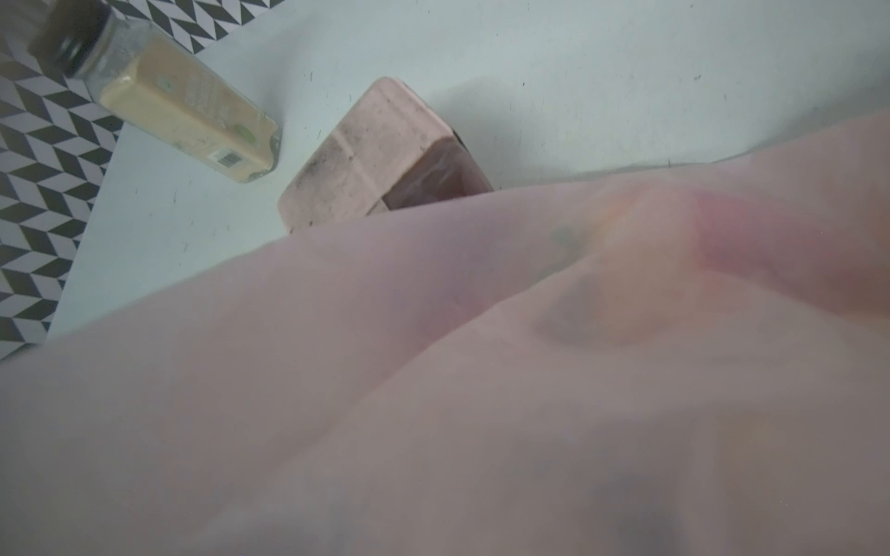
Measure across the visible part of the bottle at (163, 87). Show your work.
Physical span ≈ 5.4 cm
Endpoints: (135, 125), (189, 53)
Span in pixels = √((189 − 135)² + (125 − 53)²) = 90 px
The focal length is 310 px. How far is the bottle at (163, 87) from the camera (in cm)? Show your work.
Distance from the camera = focal length × physical span ÷ span in pixels = 310 × 5.4 ÷ 90 = 18.6 cm
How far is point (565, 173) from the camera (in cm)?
14.1
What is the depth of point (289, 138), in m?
0.245
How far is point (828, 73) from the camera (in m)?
0.109
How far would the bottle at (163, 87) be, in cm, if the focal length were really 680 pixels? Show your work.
Distance from the camera = focal length × physical span ÷ span in pixels = 680 × 5.4 ÷ 90 = 40.8 cm
